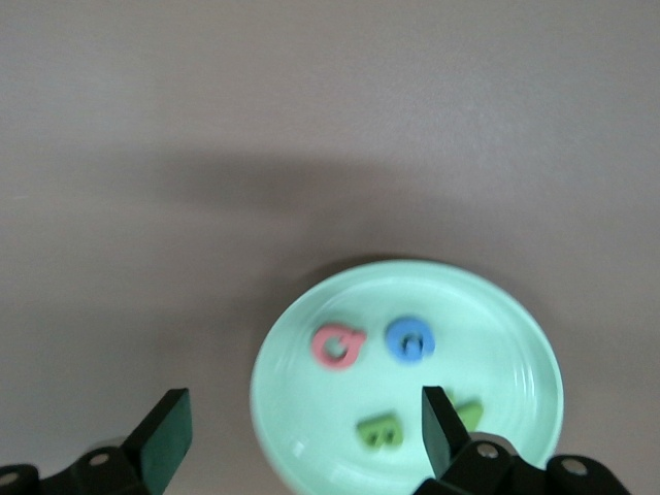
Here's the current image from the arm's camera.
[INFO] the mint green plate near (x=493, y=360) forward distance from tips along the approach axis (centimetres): 9.7
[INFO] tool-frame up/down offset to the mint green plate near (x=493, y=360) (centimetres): 2.6 down
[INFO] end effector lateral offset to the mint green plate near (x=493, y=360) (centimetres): 11.9 to the right
